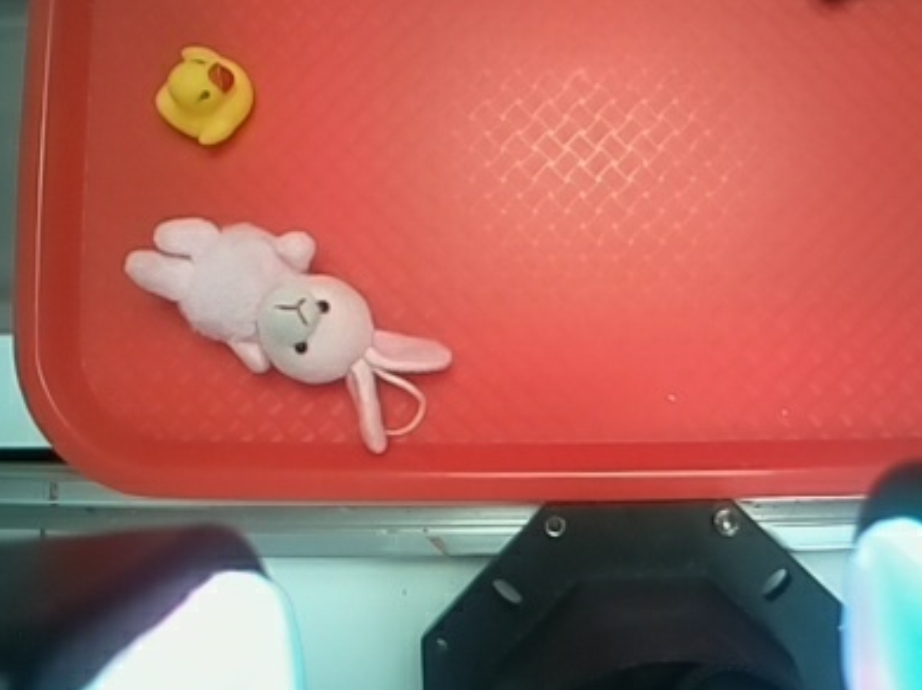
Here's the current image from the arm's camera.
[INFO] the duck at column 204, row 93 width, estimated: 0.029m
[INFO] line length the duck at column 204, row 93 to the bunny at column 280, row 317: 0.087m
